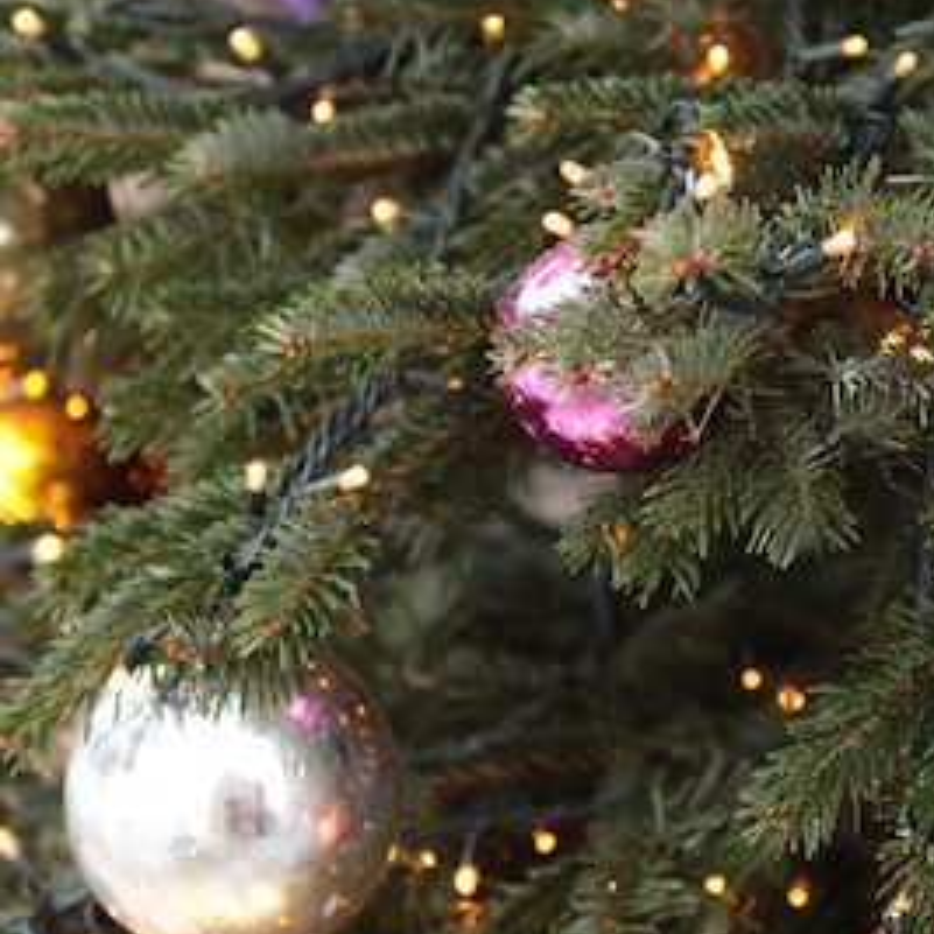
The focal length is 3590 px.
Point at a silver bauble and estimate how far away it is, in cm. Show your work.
Location: (232, 813)
Opposite edges: (68, 816), (397, 806)
Span in the image = sqrt((397 - 68)^2 + (816 - 806)^2) = 329 px
True span: about 8.0 cm
Depth = focal length * true span / span in the image = 3590 * 8.0 / 329 = 87.3 cm
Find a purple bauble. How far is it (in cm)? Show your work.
Location: (575, 397)
Opposite edges: (522, 274), (620, 470)
Span in the image = sqrt((620 - 522)^2 + (470 - 274)^2) = 219 px
True span: about 5.0 cm
Depth = focal length * true span / span in the image = 3590 * 5.0 / 219 = 82.0 cm
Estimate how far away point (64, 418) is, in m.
1.129
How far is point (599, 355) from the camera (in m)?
0.797
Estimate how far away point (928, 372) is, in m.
0.832
